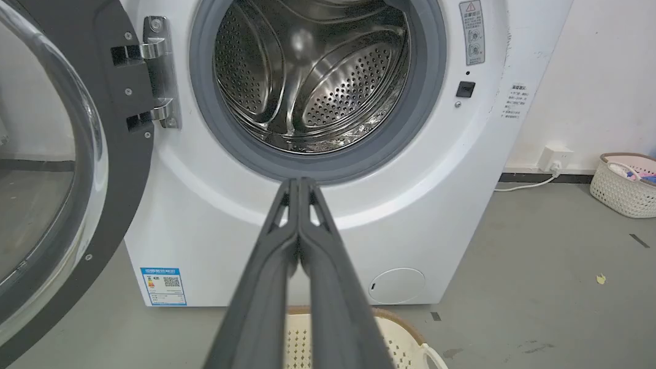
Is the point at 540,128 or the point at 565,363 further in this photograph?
the point at 540,128

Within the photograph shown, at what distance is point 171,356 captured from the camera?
1.737 ft

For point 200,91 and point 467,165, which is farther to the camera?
point 467,165

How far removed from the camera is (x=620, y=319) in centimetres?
71.6

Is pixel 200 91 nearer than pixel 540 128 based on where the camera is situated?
Yes

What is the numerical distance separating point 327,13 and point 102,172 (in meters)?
0.602

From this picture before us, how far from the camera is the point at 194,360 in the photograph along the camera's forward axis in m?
0.529

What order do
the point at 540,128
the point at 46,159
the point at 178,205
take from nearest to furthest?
the point at 46,159 → the point at 178,205 → the point at 540,128

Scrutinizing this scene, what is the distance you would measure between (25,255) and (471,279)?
0.843 meters

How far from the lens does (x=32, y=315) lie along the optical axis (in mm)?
219

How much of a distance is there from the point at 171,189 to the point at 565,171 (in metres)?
1.391

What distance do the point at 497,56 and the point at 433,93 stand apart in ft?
0.301

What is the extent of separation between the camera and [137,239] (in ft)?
1.561

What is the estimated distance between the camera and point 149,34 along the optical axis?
0.333 meters

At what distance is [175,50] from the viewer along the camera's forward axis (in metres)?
0.352

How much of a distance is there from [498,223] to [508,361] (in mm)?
468

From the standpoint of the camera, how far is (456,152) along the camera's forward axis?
0.472 meters

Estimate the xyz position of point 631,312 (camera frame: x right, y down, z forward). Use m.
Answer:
(0.727, 0.308, 0.737)

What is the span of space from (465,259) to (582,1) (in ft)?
2.727

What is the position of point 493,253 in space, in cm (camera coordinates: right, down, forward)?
(45.3, 19.1, 86.3)

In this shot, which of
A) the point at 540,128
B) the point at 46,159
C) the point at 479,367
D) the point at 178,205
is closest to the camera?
the point at 46,159

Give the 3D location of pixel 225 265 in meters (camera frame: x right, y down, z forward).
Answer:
(-0.182, 0.145, 0.529)

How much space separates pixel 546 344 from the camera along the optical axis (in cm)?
65.1
